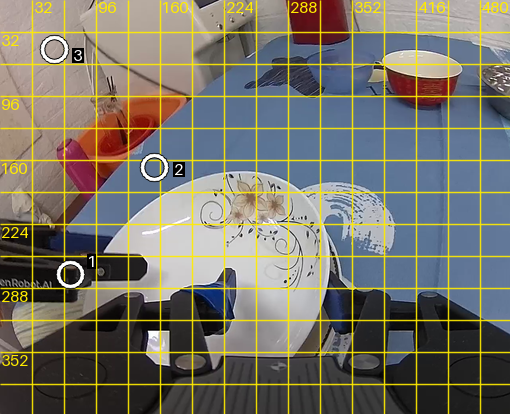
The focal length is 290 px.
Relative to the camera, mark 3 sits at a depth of 69.5 centimetres.
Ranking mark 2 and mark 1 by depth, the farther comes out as mark 2.
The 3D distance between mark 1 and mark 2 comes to 26.8 centimetres.
